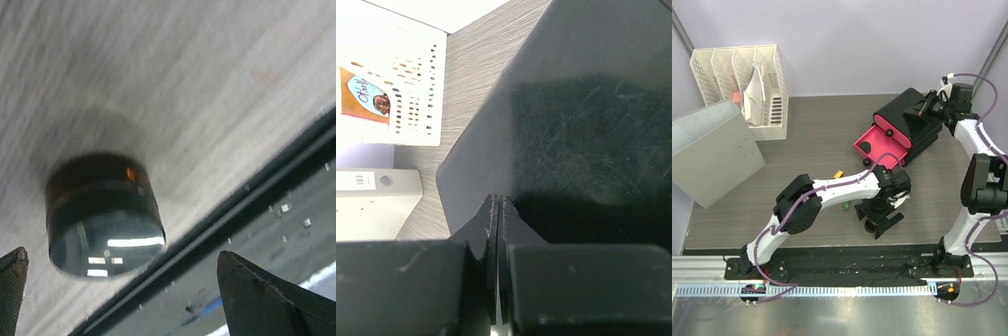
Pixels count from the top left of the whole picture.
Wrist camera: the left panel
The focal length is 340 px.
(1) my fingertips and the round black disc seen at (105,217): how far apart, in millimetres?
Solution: Approximately 38 mm
